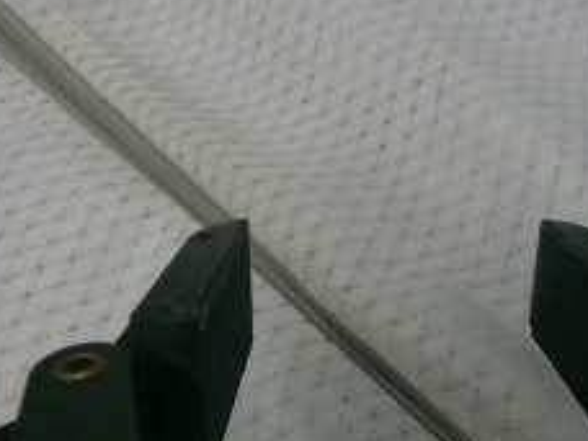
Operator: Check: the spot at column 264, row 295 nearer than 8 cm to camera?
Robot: No.
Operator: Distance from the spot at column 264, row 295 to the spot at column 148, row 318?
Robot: 7 cm.
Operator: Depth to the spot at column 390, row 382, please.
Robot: 13 cm.
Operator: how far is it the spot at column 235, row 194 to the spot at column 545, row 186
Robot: 8 cm.
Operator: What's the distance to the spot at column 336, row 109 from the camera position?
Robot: 16 cm.
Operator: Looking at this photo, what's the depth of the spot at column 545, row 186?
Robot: 14 cm.
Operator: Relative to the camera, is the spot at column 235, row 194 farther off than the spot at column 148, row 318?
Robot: Yes.
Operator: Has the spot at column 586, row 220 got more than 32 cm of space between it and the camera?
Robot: No.
